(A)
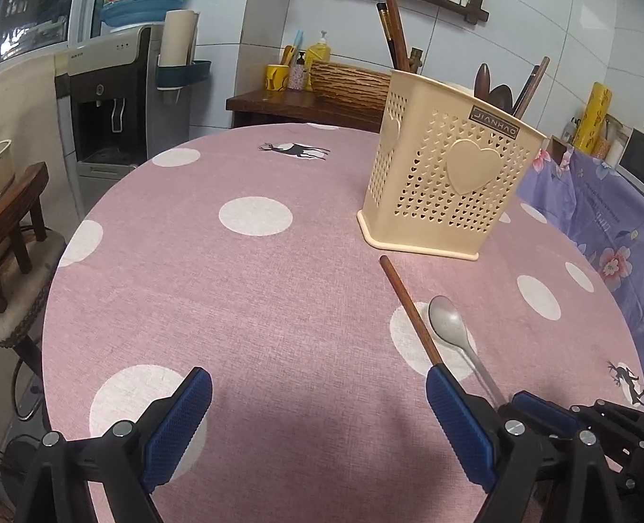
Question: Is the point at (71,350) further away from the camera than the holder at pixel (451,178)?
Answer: no

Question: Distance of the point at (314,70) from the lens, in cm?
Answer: 77.0 cm

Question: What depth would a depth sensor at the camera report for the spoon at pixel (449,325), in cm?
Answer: 18.9 cm

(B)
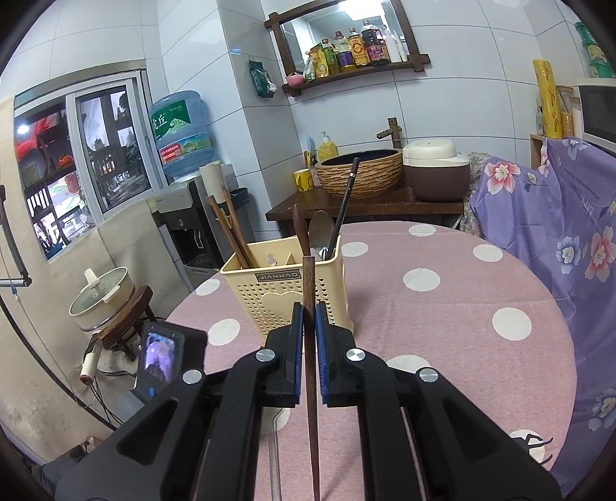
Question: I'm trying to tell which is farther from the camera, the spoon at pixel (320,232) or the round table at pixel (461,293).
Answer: the round table

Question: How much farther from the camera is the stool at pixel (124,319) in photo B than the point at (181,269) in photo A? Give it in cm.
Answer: 27.1 cm

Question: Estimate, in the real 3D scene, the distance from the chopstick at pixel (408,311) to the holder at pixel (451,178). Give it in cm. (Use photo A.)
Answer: 11.5 cm

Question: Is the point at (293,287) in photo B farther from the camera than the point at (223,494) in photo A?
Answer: yes

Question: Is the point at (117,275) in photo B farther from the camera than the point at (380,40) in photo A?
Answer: no

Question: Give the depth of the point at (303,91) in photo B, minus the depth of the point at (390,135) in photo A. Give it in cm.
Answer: 86.4 cm

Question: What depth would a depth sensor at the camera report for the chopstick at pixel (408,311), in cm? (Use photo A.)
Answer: 20.5 cm

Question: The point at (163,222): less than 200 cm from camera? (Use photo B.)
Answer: yes

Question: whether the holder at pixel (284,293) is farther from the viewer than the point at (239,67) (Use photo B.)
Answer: no

